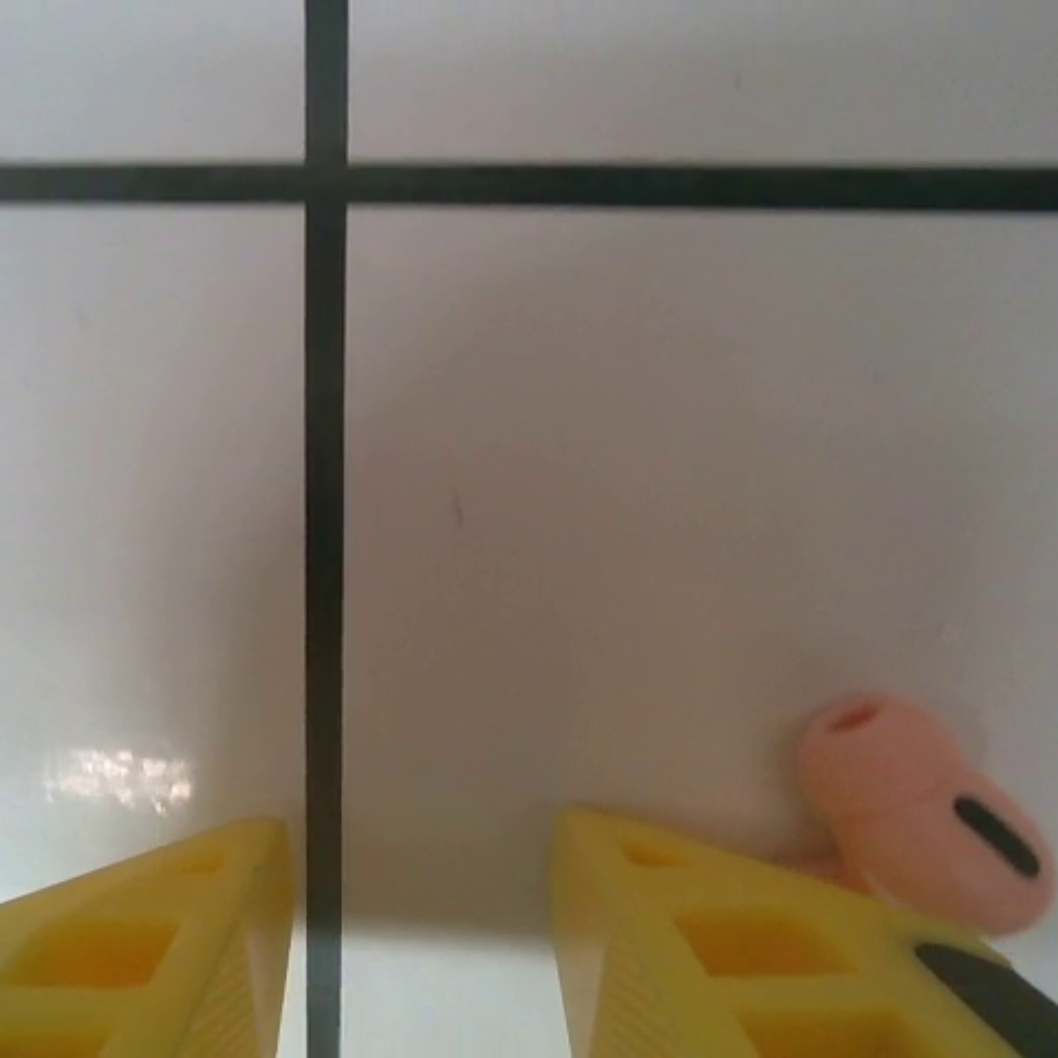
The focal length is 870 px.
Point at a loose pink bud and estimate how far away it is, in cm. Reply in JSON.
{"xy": [922, 827], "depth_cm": 8.5}
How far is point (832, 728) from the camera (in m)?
0.09
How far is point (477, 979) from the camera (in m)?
0.10
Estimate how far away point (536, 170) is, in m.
0.08
